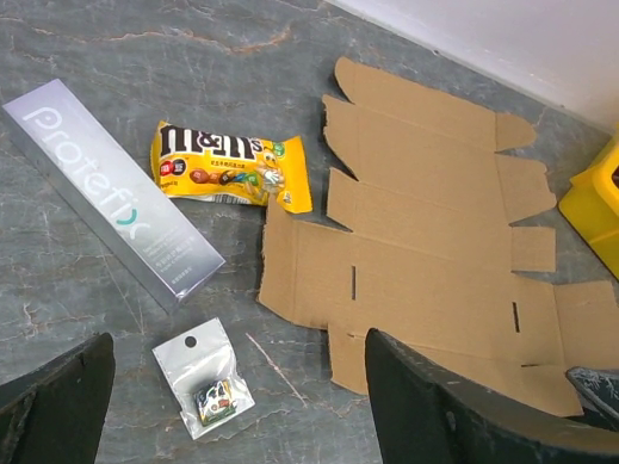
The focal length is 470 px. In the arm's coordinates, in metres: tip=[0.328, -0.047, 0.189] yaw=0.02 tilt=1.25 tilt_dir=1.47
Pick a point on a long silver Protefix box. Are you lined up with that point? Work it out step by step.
Long silver Protefix box: pixel (110, 195)
Where the gripper would land, going straight down: (152, 406)
Error right in the picture ≈ -0.041 m
Error up in the picture ≈ 0.128 m
Picture right, in the arm's axes = (cos(yaw), sin(yaw)) = (cos(0.02), sin(0.02)) = (1.000, 0.020)
Picture up, in the arm's axes = (-sin(yaw), cos(yaw)) = (-0.020, 1.000)
Move = error right * picture right + error up * picture up = -0.041 * (1.000, 0.020) + 0.128 * (-0.020, 1.000) = (-0.044, 0.127) m
Goal = tip + move = (0.328, -0.047) + (-0.044, 0.127) = (0.284, 0.080) m
Length of the move = sqrt((-0.044)^2 + 0.127^2) = 0.134 m
Lined up (within 0.02 m)? 0.134 >= 0.02, so no
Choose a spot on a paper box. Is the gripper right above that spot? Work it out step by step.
Paper box: pixel (428, 260)
Where the gripper would land, going straight down: (152, 406)
Error right in the picture ≈ 0.240 m
Error up in the picture ≈ 0.135 m
Picture right, in the arm's axes = (cos(yaw), sin(yaw)) = (cos(0.02), sin(0.02)) = (1.000, 0.020)
Picture up, in the arm's axes = (-sin(yaw), cos(yaw)) = (-0.020, 1.000)
Move = error right * picture right + error up * picture up = 0.240 * (1.000, 0.020) + 0.135 * (-0.020, 1.000) = (0.237, 0.140) m
Goal = tip + move = (0.328, -0.047) + (0.237, 0.140) = (0.565, 0.093) m
Length of the move = sqrt(0.237^2 + 0.140^2) = 0.275 m
Lined up (within 0.02 m)? 0.275 >= 0.02, so no
